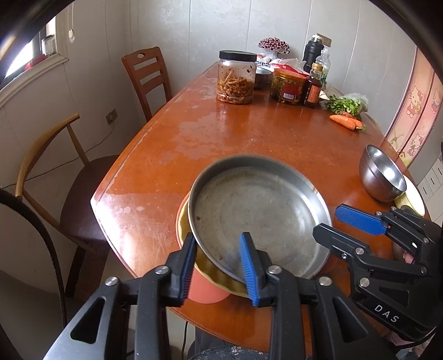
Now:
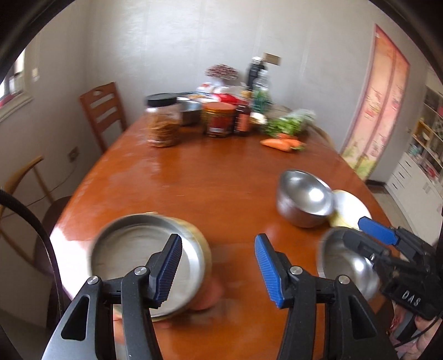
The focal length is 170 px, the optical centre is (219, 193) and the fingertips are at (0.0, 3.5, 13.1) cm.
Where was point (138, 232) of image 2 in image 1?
[246, 180]
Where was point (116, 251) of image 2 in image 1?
[218, 202]
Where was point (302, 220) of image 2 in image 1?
[384, 192]
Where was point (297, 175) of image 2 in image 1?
[377, 152]
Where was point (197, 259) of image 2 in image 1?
[324, 214]
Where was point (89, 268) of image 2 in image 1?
[190, 219]
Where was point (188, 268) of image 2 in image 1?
[313, 223]
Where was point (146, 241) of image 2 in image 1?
[259, 190]
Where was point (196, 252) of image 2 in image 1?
[322, 206]
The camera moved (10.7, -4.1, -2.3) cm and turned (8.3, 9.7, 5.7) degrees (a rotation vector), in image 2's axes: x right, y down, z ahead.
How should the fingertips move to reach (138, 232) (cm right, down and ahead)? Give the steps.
Same point in image 1: (246, 180)
Lens distortion: too large to triangulate
Estimated depth ≈ 21.0 cm
Right of the camera ≈ -11.2 cm
Down from the camera ≈ 5.3 cm
Offset = (right, down, depth) - fingertips = (-11.2, 5.3, 21.0) - (0.0, 3.5, 13.1) = (-11.2, 1.8, 7.9) cm
Between the fingers? no
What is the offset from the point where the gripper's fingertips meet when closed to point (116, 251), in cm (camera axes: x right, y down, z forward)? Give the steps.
Same point in image 1: (218, 202)
Lens distortion: too large to triangulate
Estimated depth ≈ 18.3 cm
Right of the camera ≈ -13.5 cm
Down from the camera ≈ 7.6 cm
Offset = (right, down, depth) - fingertips = (-13.5, 7.6, 18.3) - (0.0, 3.5, 13.1) = (-13.5, 4.1, 5.2) cm
Between the fingers? no
